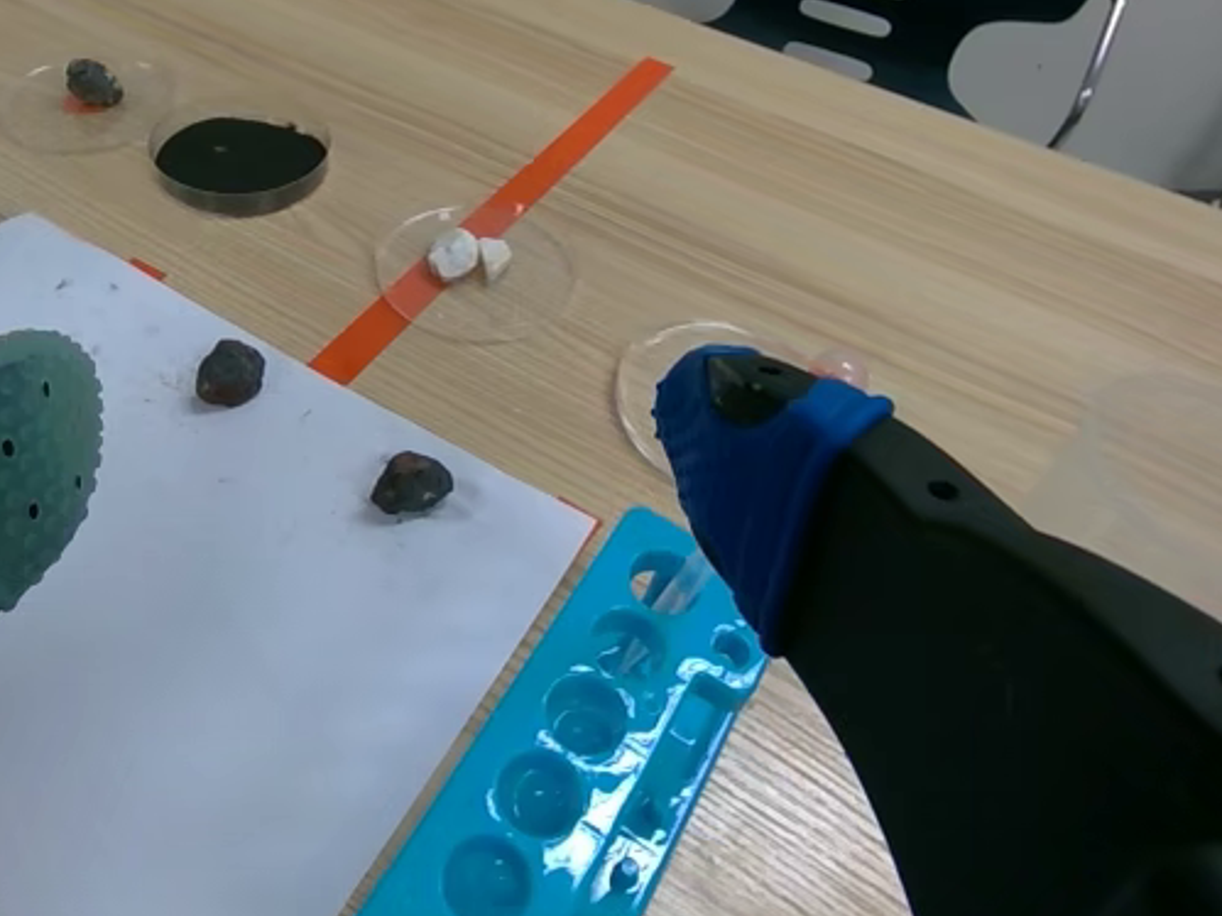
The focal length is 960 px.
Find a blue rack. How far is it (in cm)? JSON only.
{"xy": [591, 777], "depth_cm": 22.3}
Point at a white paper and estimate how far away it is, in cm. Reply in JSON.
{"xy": [111, 633], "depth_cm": 30.9}
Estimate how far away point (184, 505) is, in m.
0.343
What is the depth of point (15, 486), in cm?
10.8
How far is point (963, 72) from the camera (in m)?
1.146
